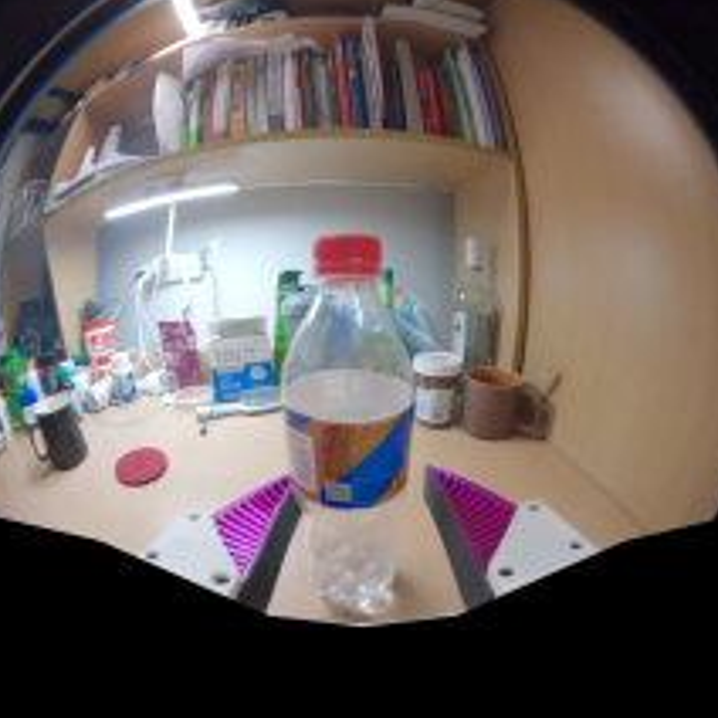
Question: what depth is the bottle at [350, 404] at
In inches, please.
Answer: About 4.7 inches.

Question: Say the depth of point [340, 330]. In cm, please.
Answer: It's roughly 12.5 centimetres from the lens.

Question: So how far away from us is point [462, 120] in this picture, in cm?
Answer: It's roughly 37.3 centimetres from the lens.

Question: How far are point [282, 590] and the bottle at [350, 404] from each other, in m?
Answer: About 0.191 metres, straight-line.

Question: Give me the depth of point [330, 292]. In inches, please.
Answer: Point [330, 292] sits about 5.2 inches away.

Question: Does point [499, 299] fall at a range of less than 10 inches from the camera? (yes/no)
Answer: No

